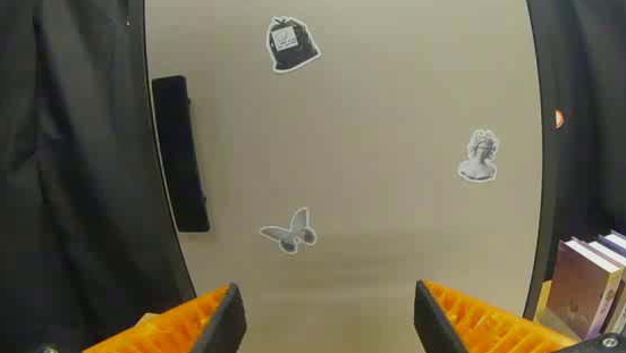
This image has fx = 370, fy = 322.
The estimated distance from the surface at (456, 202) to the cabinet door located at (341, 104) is 13.9 cm.
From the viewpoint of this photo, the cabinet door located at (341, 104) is 29.3 cm away.
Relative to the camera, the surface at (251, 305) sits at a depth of 34.9 cm.
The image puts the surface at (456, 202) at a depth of 30.8 cm.
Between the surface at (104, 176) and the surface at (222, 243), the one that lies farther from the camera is the surface at (104, 176).
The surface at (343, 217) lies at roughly 31.7 cm from the camera.
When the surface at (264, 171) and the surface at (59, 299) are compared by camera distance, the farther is the surface at (59, 299).
